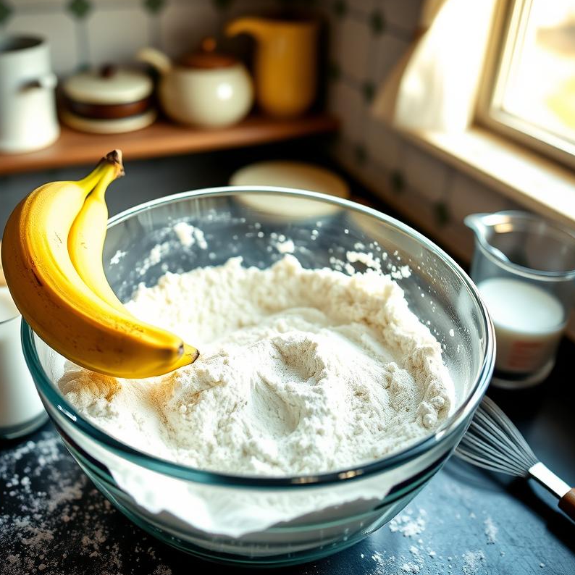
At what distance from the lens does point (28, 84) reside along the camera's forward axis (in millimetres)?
1231

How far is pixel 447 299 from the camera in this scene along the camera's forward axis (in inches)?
28.6

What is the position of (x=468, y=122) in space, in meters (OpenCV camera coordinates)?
(0.33, -0.30, 1.20)

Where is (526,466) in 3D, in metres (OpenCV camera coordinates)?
(0.27, 0.20, 0.74)

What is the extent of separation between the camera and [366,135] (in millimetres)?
1430

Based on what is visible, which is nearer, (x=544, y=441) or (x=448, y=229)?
(x=544, y=441)

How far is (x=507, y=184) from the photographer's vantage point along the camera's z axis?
1014 millimetres

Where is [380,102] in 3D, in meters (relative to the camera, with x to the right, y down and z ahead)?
(0.17, -0.34, 1.20)

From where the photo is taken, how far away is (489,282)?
3.04ft

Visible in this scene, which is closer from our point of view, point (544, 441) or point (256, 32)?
point (544, 441)

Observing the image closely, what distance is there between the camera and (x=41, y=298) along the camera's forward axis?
56 centimetres

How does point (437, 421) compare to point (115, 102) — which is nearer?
point (437, 421)

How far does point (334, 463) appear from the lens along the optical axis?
0.57 m

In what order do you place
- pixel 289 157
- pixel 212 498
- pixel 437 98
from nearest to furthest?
1. pixel 212 498
2. pixel 437 98
3. pixel 289 157

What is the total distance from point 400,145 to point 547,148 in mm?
309

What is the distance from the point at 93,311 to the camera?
553mm

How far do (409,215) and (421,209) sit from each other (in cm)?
4

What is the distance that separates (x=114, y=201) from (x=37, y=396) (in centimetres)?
83

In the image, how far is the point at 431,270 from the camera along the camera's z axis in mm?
748

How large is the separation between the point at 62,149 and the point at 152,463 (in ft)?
3.26

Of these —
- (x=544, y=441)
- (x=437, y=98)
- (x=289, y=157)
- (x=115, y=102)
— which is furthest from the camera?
(x=289, y=157)

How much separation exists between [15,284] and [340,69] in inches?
42.4

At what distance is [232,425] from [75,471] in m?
0.24
